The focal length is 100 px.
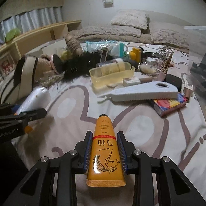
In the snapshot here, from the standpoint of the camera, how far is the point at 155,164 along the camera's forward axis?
60 mm

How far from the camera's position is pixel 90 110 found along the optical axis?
195 mm

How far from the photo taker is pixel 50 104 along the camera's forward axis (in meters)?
0.227

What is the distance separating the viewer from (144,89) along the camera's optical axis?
18.8cm

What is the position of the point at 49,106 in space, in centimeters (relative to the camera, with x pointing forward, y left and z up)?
(22.4, 13.7, -0.6)

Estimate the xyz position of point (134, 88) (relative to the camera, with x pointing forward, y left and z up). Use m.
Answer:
(0.201, -0.067, 0.031)

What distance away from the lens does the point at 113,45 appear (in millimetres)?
347

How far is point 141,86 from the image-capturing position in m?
0.206

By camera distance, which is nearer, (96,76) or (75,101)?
(75,101)

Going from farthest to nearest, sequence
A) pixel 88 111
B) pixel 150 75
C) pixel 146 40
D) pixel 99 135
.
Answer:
pixel 146 40
pixel 150 75
pixel 88 111
pixel 99 135

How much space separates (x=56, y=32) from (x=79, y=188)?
4.890 ft

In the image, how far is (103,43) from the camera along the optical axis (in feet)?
1.255

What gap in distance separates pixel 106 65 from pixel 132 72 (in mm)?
74

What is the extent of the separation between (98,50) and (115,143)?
0.344 m

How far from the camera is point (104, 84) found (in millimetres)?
249

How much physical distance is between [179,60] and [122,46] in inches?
14.09

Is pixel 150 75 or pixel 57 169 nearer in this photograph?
pixel 57 169
